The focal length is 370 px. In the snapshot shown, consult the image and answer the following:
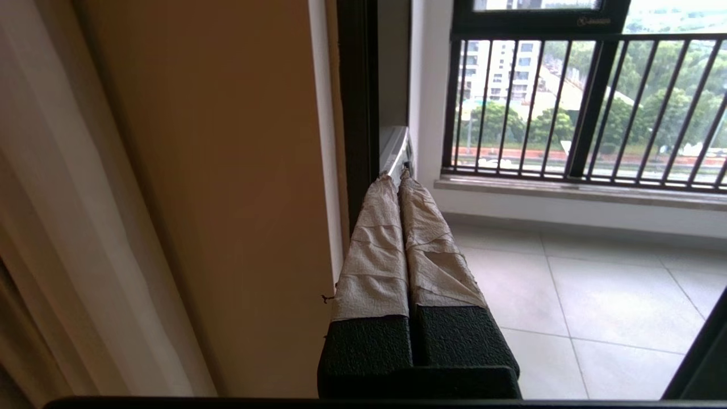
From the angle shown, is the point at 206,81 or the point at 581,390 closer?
the point at 206,81

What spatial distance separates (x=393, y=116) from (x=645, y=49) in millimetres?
1362

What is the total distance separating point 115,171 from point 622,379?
5.595 ft

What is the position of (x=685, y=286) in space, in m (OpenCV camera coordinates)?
(1.534, 0.362, 1.774)

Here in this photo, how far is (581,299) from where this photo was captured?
67.90 inches

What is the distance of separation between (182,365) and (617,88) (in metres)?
2.205

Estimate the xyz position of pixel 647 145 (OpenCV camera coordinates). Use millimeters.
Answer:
(1503, -347, 1971)

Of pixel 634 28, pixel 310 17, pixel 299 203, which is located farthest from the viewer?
pixel 634 28

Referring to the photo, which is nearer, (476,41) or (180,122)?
(180,122)

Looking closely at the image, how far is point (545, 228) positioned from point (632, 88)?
0.841m

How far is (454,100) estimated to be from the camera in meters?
2.083

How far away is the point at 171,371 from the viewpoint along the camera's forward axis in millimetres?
612

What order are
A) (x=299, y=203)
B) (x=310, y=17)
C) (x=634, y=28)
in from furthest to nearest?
(x=634, y=28) → (x=299, y=203) → (x=310, y=17)

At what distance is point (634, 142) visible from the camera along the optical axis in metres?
1.977

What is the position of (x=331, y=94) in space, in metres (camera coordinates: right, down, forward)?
(-0.042, -0.146, 0.470)

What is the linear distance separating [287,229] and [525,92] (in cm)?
187.8

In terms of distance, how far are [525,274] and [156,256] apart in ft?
5.765

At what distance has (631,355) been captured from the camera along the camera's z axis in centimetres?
145.9

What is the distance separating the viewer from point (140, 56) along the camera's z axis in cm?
43.2

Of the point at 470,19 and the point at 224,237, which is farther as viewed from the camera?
the point at 470,19

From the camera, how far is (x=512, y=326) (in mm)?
1603

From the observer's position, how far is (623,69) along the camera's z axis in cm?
183.3

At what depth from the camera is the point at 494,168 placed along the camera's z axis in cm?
222.4
